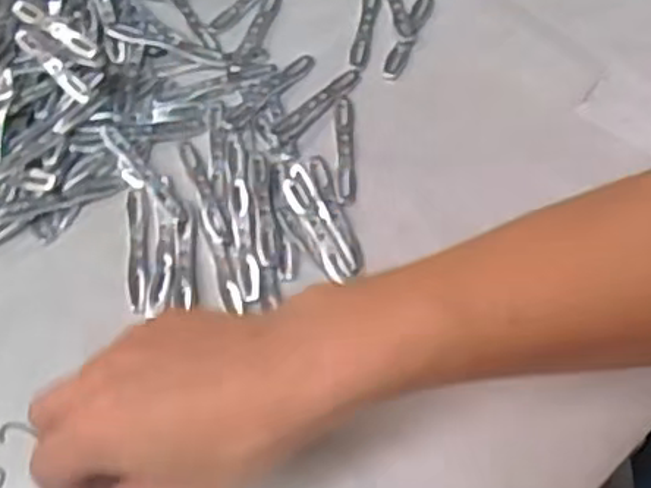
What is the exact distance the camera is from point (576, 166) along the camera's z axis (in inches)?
17.09

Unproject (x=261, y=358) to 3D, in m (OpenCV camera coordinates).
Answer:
(-0.021, 0.038, 0.279)

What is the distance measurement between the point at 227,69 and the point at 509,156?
161 mm

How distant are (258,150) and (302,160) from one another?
0.93 inches

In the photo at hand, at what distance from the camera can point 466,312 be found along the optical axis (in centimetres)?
27.9

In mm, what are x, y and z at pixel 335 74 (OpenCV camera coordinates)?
(5, -94, 467)

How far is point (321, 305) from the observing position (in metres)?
0.288

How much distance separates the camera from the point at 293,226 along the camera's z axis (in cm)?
41.3

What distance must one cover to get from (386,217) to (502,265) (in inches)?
5.27

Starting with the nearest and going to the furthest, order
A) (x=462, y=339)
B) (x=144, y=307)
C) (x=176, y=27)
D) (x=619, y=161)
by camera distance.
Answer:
(x=462, y=339) < (x=144, y=307) < (x=619, y=161) < (x=176, y=27)

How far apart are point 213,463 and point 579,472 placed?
161 millimetres

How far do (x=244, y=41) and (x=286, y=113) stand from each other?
59 mm

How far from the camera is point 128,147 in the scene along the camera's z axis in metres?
0.434

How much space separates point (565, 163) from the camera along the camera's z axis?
1.426 ft

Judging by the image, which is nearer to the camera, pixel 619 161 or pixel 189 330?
pixel 189 330

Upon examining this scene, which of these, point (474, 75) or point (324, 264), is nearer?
point (324, 264)

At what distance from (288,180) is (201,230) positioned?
50mm

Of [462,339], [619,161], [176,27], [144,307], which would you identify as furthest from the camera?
[176,27]

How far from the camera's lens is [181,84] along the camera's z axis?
0.466m

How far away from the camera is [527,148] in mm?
440

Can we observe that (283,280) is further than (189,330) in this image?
Yes

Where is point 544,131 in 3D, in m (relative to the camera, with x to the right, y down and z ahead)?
(0.116, -0.060, 0.445)

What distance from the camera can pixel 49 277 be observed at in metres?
0.403
